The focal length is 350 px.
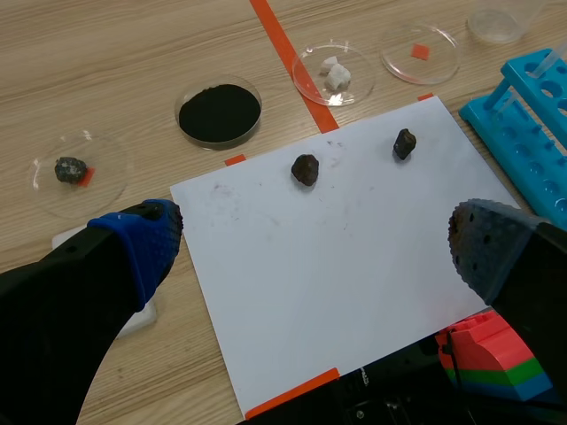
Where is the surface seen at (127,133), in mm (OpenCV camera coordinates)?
(-162, -87, 353)

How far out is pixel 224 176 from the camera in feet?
1.097

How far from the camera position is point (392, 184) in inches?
13.16

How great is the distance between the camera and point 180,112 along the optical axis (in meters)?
0.362

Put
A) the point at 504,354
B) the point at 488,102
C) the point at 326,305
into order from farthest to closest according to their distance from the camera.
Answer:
1. the point at 488,102
2. the point at 326,305
3. the point at 504,354

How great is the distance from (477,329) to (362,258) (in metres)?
0.101

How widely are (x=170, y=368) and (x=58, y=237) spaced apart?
15.2cm

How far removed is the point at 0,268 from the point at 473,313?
1.317 feet

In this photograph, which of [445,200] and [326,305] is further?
[445,200]

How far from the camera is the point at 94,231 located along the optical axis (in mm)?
84

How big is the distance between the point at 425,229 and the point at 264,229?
0.146 meters

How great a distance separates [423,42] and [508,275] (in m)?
0.411

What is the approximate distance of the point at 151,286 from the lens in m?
0.098

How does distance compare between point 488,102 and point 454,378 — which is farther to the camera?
point 488,102

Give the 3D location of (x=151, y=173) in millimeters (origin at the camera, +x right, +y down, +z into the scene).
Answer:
(-131, -44, 335)

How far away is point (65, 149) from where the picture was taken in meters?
0.344

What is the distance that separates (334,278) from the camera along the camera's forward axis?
29.7cm

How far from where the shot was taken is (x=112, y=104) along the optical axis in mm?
367

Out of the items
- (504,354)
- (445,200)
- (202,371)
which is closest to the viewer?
(504,354)

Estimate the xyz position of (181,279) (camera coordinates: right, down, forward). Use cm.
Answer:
(-8.9, 5.1, 29.4)

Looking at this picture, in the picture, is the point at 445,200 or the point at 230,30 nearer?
the point at 445,200

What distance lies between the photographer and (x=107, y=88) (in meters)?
0.376

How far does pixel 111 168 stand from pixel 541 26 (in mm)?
528
